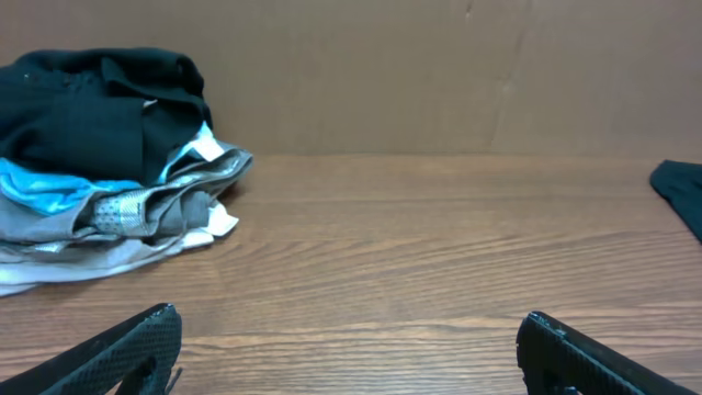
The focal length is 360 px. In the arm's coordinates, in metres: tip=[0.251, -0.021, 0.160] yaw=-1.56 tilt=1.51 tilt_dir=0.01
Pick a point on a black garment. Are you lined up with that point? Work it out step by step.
Black garment: at (79, 126)
Where the gripper would land if it went straight down: below the picture
Error right in the picture: about -0.227 m
Error up in the picture: about 0.219 m
Picture right, in the arm's axes = (cos(yaw), sin(yaw)) = (cos(-1.56), sin(-1.56)) = (0.011, -1.000)
Picture up, in the arm's axes = (-sin(yaw), cos(yaw)) = (1.000, 0.011)
Move = error right * picture right + error up * picture up = -0.227 * (0.011, -1.000) + 0.219 * (1.000, 0.011) = (0.217, 0.229) m
Target = tip + move = (0.251, -0.021) + (0.217, 0.229) = (0.468, 0.208) m
Length of the move = sqrt(0.217^2 + 0.229^2) = 0.315 m
Lined up (within 0.02 m)? 0.315 >= 0.02, so no
